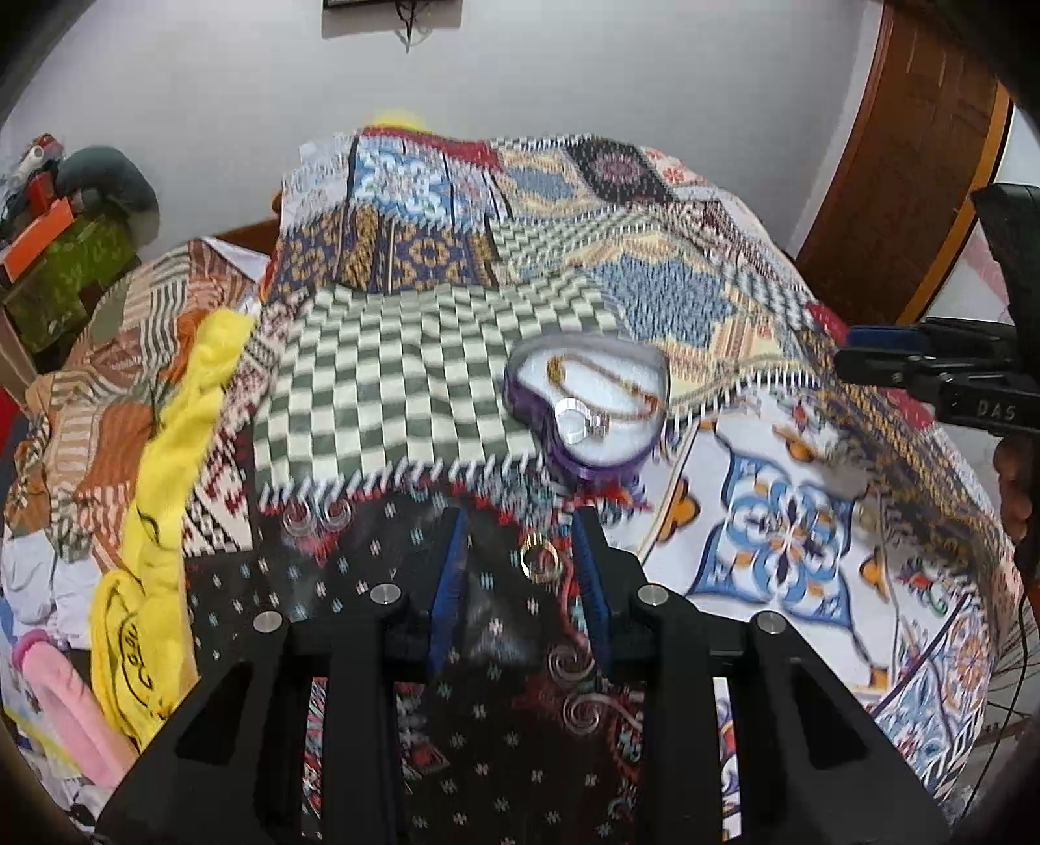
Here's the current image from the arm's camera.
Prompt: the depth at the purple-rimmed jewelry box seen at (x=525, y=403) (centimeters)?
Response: It's roughly 22.9cm from the lens.

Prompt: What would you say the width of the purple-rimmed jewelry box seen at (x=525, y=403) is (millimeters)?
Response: About 96mm across.

